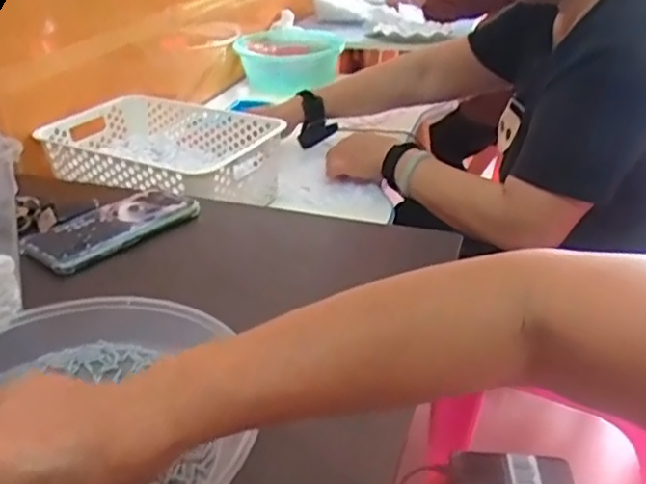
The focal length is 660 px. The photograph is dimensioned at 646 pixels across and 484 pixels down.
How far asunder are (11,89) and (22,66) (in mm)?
59

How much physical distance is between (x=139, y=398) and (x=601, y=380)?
0.213m

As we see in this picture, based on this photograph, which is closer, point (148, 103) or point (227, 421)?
point (227, 421)

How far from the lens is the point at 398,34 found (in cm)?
160.5

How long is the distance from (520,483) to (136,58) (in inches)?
48.82

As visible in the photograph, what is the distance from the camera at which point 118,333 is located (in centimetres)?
50.5

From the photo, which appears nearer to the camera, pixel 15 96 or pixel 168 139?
pixel 168 139

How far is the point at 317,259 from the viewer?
602mm

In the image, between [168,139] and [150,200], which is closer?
[150,200]

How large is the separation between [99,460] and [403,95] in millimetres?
1003

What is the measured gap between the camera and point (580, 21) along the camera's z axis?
923 millimetres

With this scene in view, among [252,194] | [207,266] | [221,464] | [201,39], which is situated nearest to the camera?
[221,464]

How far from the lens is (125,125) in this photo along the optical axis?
1073mm

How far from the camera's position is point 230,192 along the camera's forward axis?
0.859 meters

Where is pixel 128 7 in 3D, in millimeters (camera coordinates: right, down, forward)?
(-465, -562, 1585)

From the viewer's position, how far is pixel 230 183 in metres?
0.856

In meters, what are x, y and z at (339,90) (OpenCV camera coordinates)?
(0.032, -0.291, 1.270)

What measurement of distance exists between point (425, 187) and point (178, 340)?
52.1 centimetres

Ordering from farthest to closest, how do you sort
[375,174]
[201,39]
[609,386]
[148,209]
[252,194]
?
[201,39] → [375,174] → [252,194] → [148,209] → [609,386]

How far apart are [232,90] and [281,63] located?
0.637 feet

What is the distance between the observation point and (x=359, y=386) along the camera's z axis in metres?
0.323

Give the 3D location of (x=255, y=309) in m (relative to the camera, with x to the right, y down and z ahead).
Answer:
(-0.057, 0.057, 0.557)

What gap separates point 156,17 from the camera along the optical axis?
167.7 centimetres
